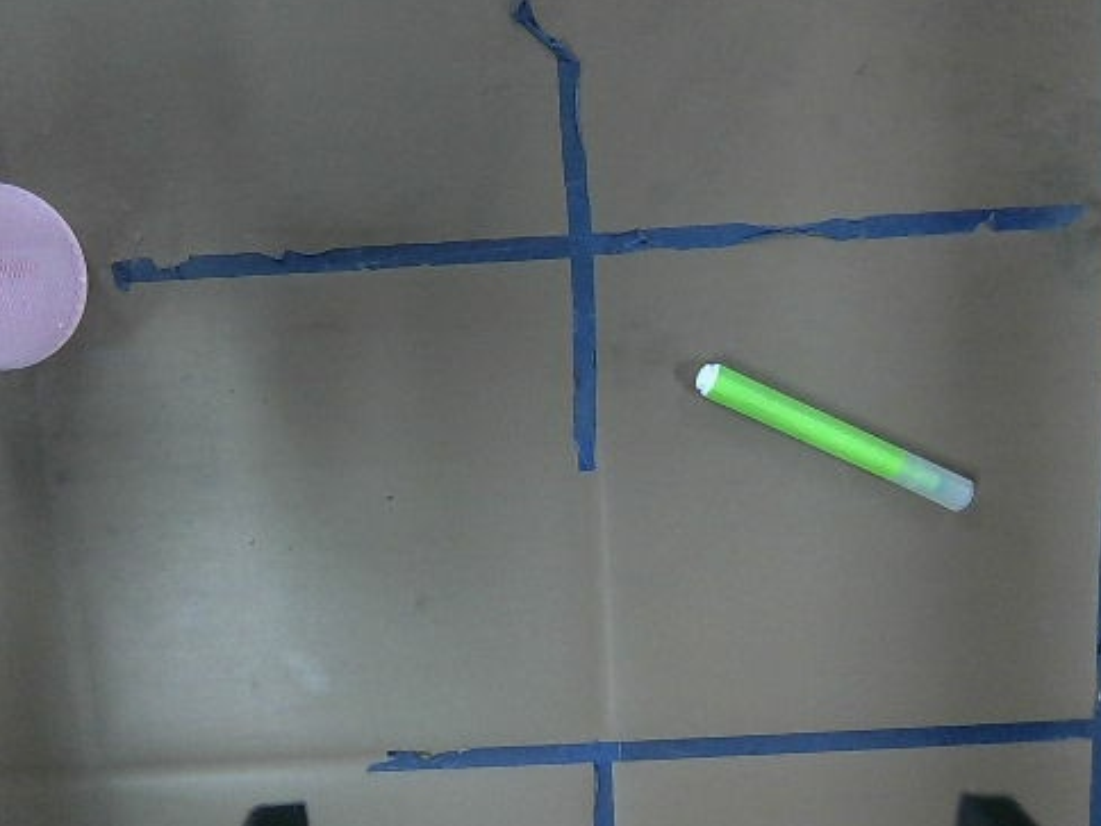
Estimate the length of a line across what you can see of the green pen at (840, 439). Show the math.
Actual size ≈ 13.3 cm
Edge pixels: (700, 375), (969, 498)
Apparent size = √((969 − 700)² + (498 − 375)²) = 296 px
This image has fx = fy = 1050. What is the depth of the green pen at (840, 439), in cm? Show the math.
Depth = focal length × actual size / apparent size = 1050 × 13.3 / 296 = 47.2 cm
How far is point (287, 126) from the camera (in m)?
0.459
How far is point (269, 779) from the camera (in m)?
0.508
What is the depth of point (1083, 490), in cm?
48.1
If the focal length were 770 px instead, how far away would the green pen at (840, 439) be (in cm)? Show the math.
Depth = focal length × actual size / apparent size = 770 × 13.3 / 296 = 34.6 cm
